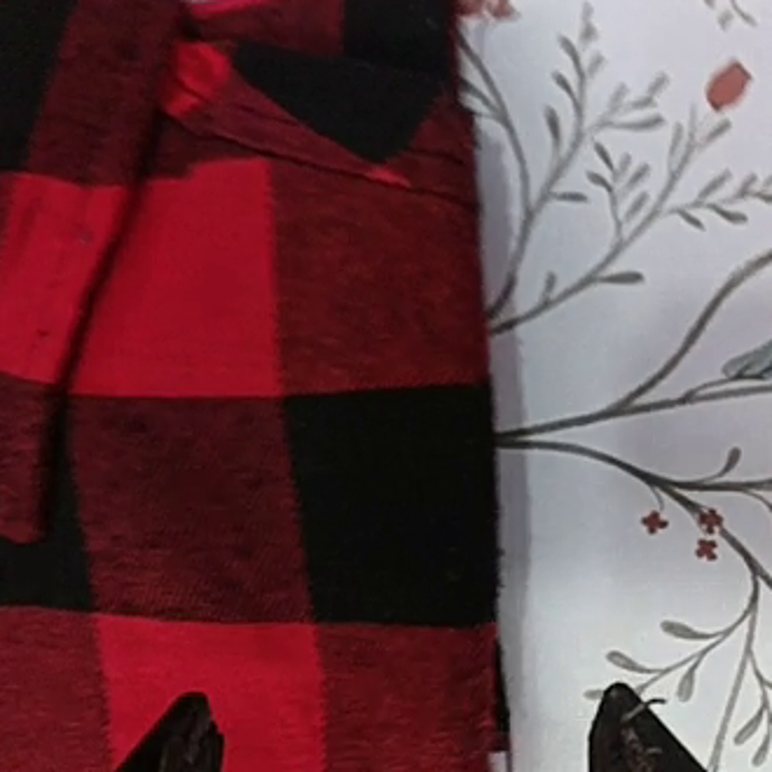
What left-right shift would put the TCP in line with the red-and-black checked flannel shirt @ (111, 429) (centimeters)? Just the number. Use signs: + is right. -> -4.7
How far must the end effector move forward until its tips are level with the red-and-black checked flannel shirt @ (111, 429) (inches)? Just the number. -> 1.6
